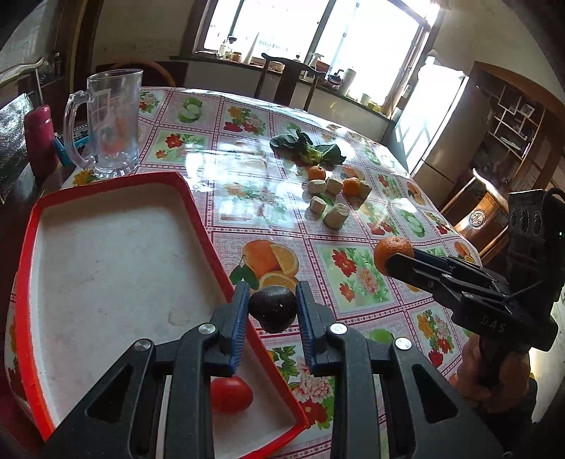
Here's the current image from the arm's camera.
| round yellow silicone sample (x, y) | round yellow silicone sample not visible |
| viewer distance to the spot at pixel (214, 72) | 121 centimeters |
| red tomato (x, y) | (231, 394) |
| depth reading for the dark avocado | 11 centimeters |
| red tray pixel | (208, 244) |
